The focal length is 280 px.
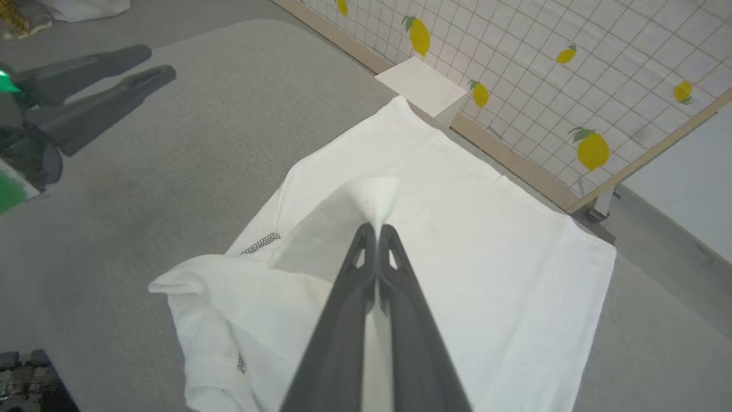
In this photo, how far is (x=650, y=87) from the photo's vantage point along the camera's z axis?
574 mm

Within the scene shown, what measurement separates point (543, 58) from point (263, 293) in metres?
0.816

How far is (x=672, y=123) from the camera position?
58.2 cm

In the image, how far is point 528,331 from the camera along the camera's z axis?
273 millimetres

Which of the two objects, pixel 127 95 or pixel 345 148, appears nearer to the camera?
pixel 127 95

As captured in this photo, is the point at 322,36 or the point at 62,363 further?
the point at 322,36

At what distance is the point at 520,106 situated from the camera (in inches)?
30.98

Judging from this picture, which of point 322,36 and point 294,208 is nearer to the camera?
point 294,208

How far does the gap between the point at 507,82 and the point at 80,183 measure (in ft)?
2.979

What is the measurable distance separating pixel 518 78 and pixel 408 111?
0.515 meters

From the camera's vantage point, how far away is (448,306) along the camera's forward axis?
0.896 feet

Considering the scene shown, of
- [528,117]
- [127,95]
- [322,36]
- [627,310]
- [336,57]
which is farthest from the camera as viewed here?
[322,36]

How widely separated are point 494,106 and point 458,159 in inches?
22.11

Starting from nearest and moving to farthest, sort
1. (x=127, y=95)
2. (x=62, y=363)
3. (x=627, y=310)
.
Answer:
(x=127, y=95)
(x=62, y=363)
(x=627, y=310)

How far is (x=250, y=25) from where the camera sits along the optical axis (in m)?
0.516

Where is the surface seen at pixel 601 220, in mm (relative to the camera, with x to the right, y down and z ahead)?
(696, 43, 816)

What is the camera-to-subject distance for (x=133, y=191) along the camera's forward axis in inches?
11.61

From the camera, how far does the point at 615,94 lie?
2.046ft

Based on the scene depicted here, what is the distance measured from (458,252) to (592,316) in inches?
6.20

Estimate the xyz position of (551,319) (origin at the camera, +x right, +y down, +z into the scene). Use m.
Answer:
(0.189, 0.116, 0.284)

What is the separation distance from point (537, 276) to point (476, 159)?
0.558ft

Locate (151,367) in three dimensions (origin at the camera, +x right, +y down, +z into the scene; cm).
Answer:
(-17.5, 13.2, 22.2)

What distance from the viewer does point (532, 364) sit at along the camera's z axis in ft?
0.843
